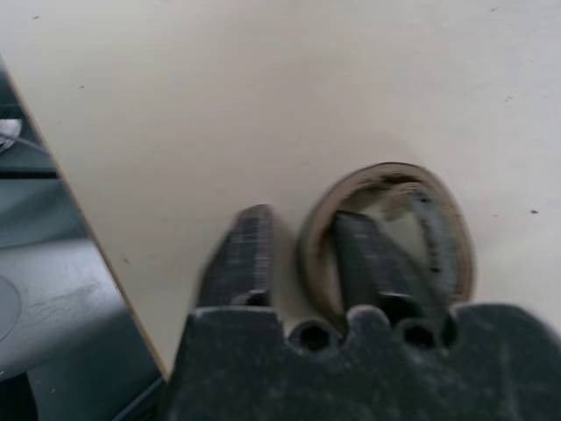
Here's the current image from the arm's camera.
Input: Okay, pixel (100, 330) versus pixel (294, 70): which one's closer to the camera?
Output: Pixel (294, 70)
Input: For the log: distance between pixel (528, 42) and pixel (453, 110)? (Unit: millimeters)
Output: 40 mm
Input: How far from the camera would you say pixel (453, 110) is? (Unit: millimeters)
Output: 120 mm
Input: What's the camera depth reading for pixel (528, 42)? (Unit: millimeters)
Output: 125 mm
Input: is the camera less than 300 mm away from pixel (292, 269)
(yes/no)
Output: Yes
